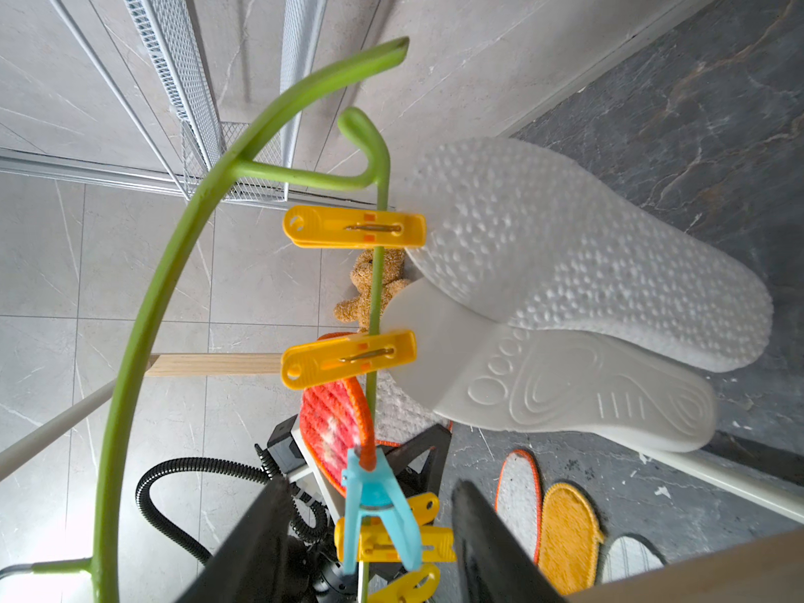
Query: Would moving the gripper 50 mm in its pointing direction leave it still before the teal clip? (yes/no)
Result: no
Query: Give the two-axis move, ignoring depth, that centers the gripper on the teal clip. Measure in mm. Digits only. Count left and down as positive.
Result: (-4, 35)
